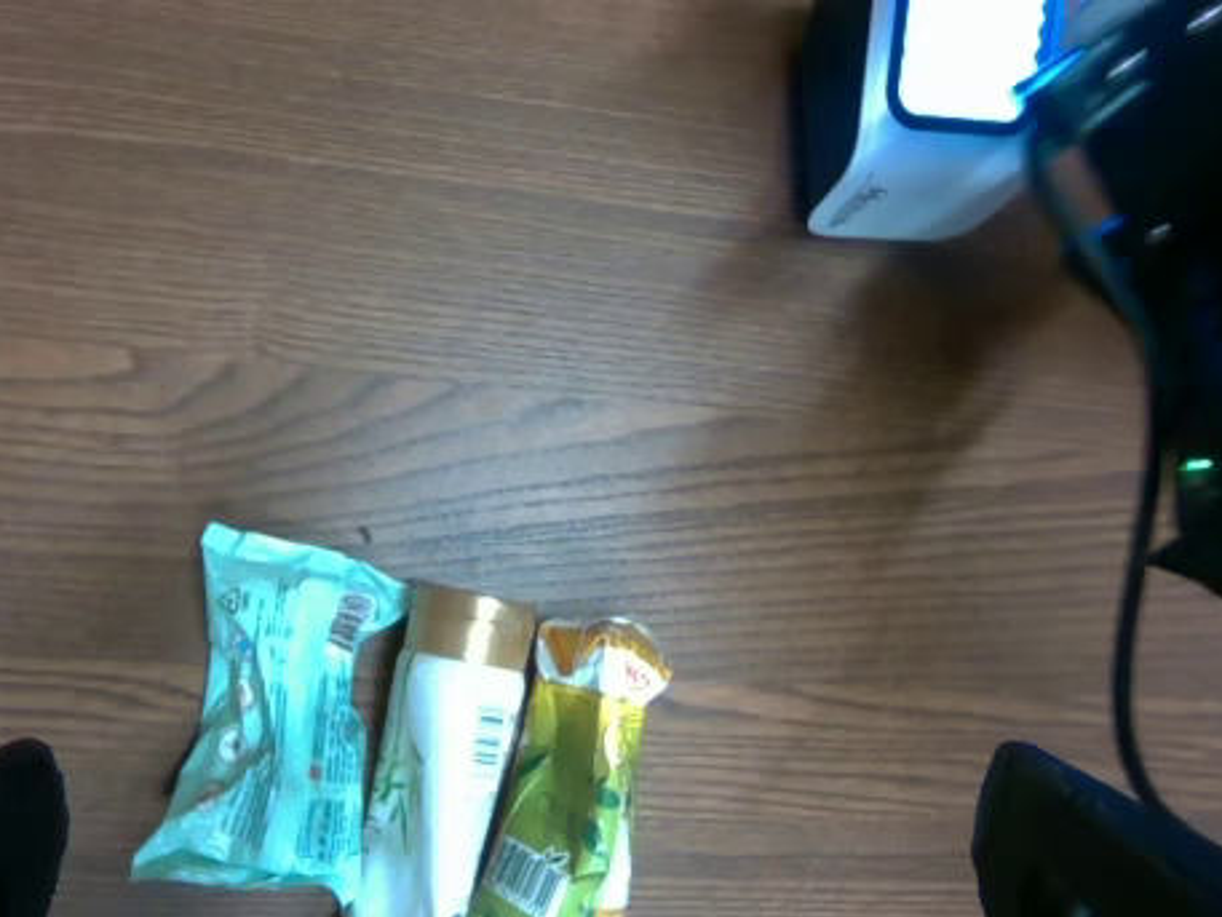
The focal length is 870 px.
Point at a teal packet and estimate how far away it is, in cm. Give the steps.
Pixel: (263, 824)
Edges: (242, 885), (314, 548)
Apparent span = sqrt((314 - 242)^2 + (885 - 548)^2) = 345 px
Real span: about 12.3 cm
Distance = focal length * real span / apparent span = 870 * 12.3 / 345 = 31.0 cm
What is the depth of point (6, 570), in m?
0.33
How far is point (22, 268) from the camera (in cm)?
33.9
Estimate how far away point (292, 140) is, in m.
0.37
